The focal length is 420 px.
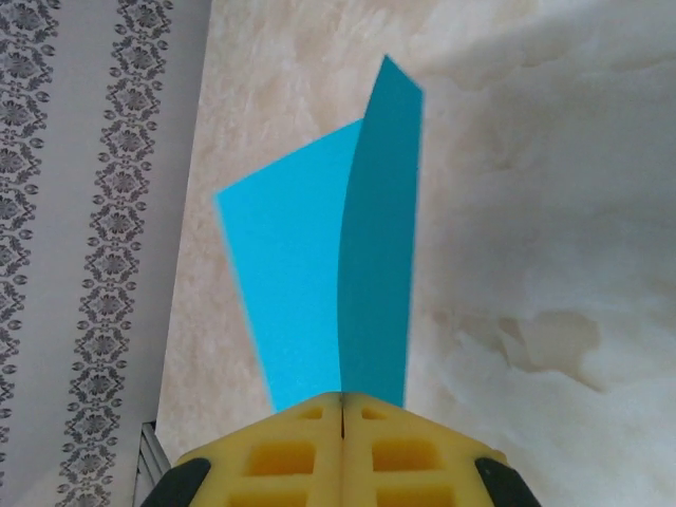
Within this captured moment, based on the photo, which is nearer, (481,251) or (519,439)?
(519,439)

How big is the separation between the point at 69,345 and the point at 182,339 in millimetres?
184

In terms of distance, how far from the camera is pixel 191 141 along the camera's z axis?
2.104 feet

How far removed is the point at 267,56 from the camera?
39.7 cm

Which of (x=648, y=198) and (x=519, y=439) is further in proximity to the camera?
(x=519, y=439)

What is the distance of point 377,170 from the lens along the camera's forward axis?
10.7 cm

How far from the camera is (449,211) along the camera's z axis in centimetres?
20.4

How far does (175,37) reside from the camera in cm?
61.3

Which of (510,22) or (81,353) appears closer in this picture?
(510,22)

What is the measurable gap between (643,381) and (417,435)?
107 mm

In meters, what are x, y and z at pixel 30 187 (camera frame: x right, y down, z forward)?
(-0.398, -0.091, 0.530)

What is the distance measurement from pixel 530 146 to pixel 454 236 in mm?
52

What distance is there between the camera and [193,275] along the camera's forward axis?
1.674ft

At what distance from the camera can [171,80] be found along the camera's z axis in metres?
0.616

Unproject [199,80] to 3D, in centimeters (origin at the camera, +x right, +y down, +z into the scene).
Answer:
(-21.5, -27.4, 63.9)

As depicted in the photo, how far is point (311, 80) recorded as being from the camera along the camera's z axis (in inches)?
12.79

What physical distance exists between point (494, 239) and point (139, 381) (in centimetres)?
61.5

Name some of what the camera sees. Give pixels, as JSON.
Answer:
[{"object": "paper plane", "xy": [338, 275]}]
